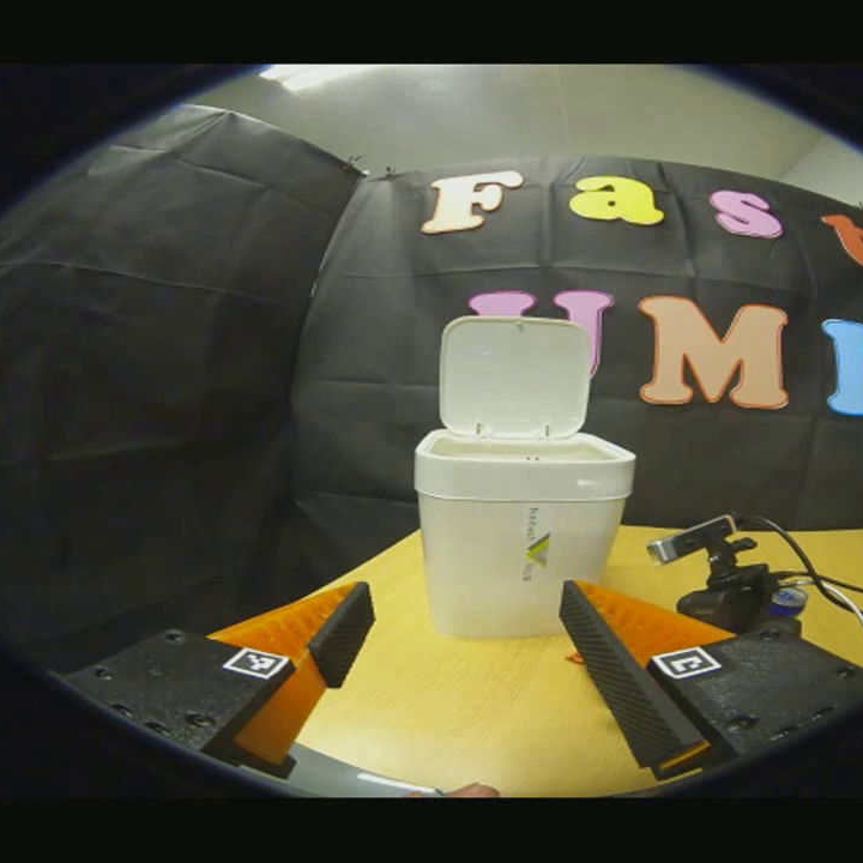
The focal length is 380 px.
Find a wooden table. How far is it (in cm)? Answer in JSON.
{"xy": [474, 708], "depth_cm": 27.7}
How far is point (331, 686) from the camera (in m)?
0.090
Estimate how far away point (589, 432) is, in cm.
78.4
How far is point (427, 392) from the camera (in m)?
0.872
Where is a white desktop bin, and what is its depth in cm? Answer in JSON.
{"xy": [521, 550], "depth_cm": 35.1}
